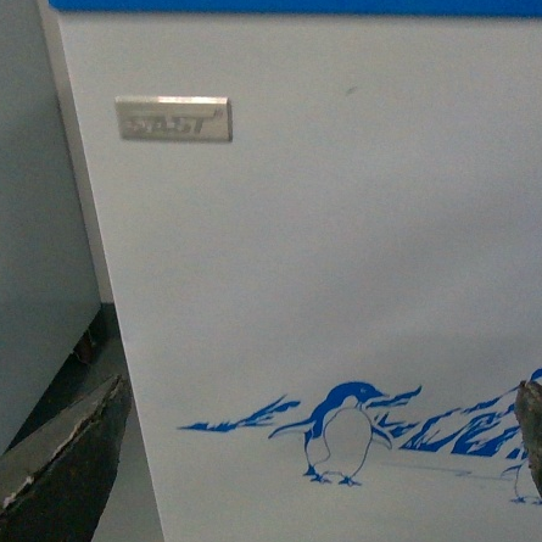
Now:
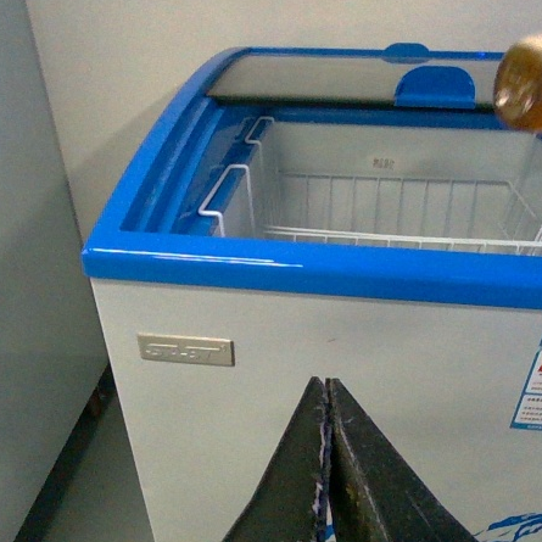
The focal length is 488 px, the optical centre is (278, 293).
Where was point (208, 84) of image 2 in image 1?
hidden
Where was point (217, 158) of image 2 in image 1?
hidden
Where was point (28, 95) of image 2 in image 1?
[40, 97]
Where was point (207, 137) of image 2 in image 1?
hidden
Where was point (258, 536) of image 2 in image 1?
on the gripper
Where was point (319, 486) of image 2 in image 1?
on the gripper
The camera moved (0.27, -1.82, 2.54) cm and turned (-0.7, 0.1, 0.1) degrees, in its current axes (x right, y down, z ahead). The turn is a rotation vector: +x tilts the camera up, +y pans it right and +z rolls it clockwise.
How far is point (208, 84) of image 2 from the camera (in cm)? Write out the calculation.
In image 1: hidden, so can't triangulate
Depth by eye ≈ 53.5 cm
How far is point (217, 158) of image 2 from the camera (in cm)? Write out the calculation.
In image 1: hidden, so can't triangulate
Depth by eye ≈ 51.3 cm
